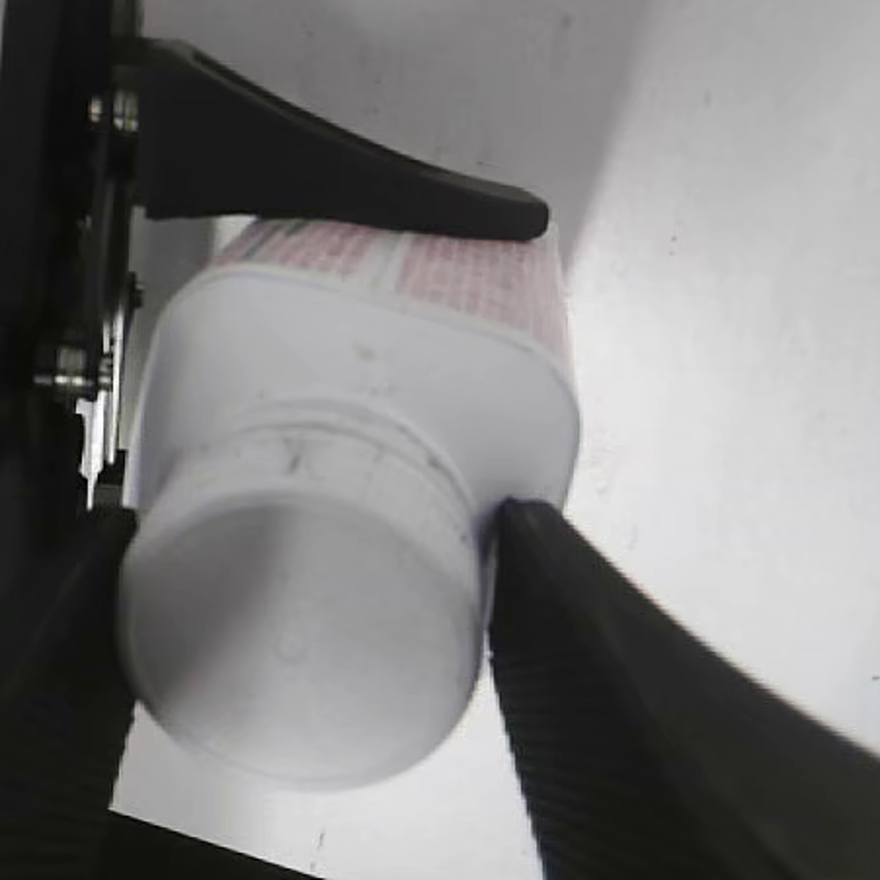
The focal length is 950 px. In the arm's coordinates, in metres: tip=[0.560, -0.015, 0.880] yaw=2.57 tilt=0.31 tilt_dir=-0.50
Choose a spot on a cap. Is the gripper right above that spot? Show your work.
Cap: at (297, 627)
Where the gripper would land: (321, 577)
Error right in the image ~ 0.005 m, ignoring height (the point only appears left of the landing spot because of the viewpoint)
Error up in the image ~ 0.011 m, ignoring height (the point only appears below the landing spot because of the viewpoint)
Image right, in the arm's axes = (cos(yaw), sin(yaw)) = (cos(2.57), sin(2.57)) = (-0.841, 0.541)
Image up, in the arm's axes = (-sin(yaw), cos(yaw)) = (-0.541, -0.841)
Move = error right * image right + error up * image up = 0.005 * (-0.841, 0.541) + 0.011 * (-0.541, -0.841) = (-0.010, -0.007) m
New position = tip + move = (0.560, -0.015) + (-0.010, -0.007) = (0.550, -0.022) m
Distance to move = sqrt((-0.010)**2 + (-0.007)**2) = 0.012 m
Lined up (within 0.02 m)? 0.012 < 0.02, so yes
